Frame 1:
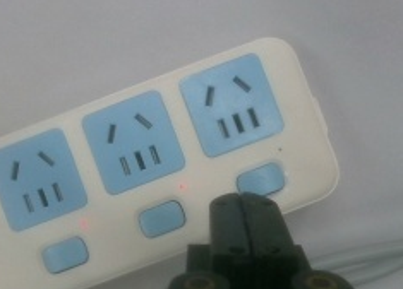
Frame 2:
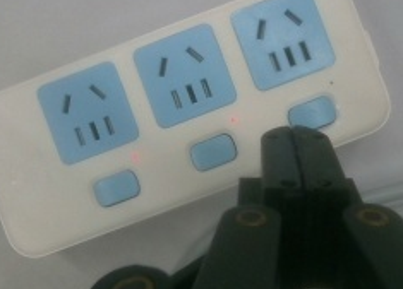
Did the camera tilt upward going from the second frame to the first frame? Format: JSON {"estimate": "yes"}
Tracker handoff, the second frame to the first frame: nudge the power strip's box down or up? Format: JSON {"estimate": "down"}
